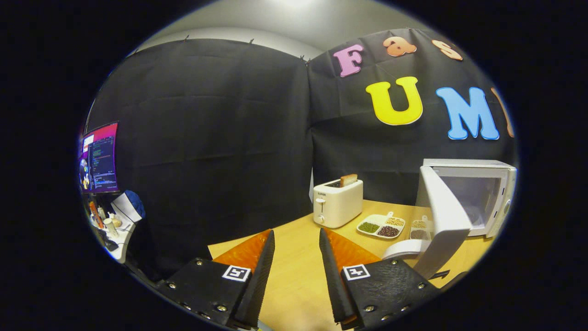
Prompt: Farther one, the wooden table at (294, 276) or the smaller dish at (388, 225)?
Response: The smaller dish.

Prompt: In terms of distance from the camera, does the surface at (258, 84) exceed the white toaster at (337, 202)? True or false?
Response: True.

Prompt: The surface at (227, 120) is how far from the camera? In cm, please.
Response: About 67.1 centimeters.

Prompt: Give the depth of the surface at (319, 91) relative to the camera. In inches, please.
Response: About 37.4 inches.

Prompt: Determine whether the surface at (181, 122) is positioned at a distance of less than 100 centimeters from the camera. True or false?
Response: True.

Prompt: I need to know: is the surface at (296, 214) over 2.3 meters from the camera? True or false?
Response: False.

